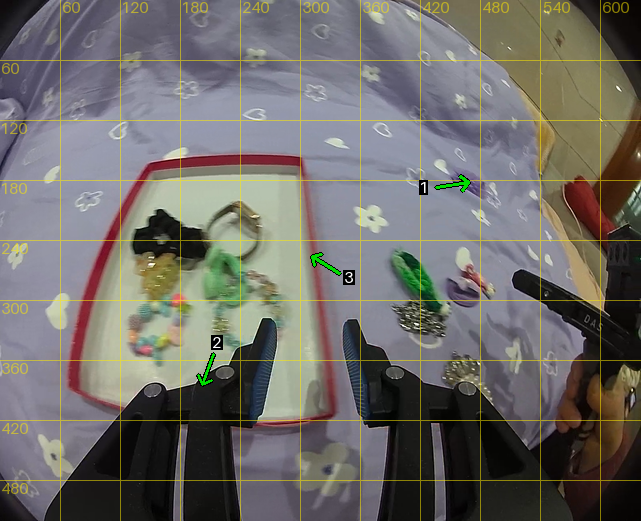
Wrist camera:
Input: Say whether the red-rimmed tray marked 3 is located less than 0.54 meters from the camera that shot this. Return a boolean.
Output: True
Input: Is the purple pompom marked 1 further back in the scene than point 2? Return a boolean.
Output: True
